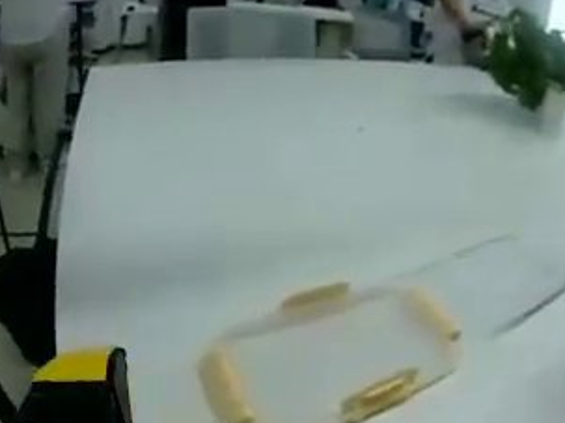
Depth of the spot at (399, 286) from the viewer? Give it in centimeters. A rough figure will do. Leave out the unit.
37
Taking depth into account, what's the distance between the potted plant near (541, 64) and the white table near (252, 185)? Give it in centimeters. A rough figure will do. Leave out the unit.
78
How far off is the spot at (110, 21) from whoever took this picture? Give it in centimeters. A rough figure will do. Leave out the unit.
392
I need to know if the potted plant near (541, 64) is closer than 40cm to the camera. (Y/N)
N.
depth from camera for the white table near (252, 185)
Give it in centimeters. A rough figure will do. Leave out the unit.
52
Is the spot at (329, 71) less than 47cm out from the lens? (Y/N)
N.
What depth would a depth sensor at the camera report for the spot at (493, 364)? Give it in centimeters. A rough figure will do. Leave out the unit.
28
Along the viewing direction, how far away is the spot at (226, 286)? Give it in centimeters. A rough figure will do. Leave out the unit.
36
